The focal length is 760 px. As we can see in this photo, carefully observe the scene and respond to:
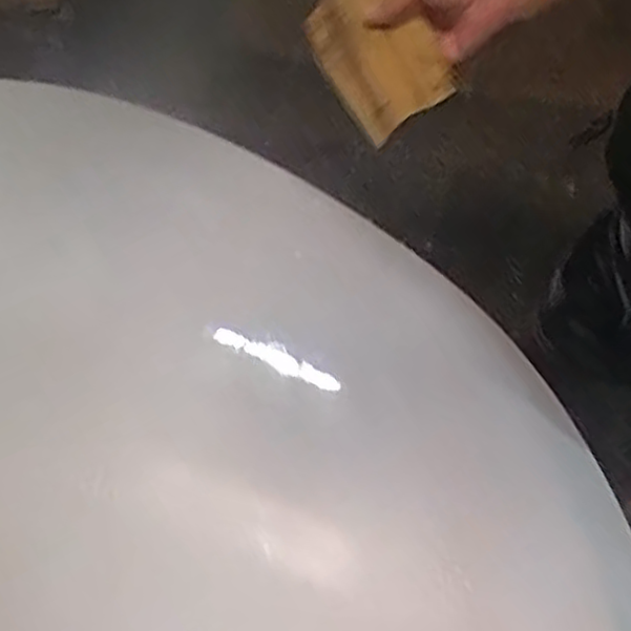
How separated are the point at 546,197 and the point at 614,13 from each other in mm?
384

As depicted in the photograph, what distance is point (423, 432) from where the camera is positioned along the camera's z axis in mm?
618

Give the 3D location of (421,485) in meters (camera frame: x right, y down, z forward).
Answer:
(0.086, 0.137, 0.606)

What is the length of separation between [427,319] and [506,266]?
0.952m

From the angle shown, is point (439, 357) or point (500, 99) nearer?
point (439, 357)

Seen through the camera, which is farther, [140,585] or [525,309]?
[525,309]

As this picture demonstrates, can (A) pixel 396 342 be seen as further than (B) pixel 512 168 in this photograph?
No

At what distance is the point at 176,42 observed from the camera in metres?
1.602

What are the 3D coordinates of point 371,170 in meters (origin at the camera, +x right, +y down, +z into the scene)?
(0.110, -0.285, 1.484)

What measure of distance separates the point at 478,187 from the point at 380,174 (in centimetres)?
20.7

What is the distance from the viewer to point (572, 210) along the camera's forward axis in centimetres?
152.1

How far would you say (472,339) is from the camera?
0.624 m

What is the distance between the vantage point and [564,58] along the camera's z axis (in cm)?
149.8

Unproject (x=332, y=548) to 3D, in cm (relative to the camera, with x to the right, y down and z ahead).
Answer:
(1.3, 18.0, 58.3)

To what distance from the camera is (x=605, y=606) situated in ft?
1.759

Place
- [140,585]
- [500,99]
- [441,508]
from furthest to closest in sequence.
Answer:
[500,99] → [441,508] → [140,585]

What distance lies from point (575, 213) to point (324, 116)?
58.6 cm

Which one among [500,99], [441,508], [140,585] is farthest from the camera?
[500,99]

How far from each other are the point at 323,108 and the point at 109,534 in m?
1.314

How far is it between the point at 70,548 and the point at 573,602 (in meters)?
0.359

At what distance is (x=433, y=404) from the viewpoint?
0.621m

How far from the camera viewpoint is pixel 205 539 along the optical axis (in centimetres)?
55.8

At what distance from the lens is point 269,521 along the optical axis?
1.911ft
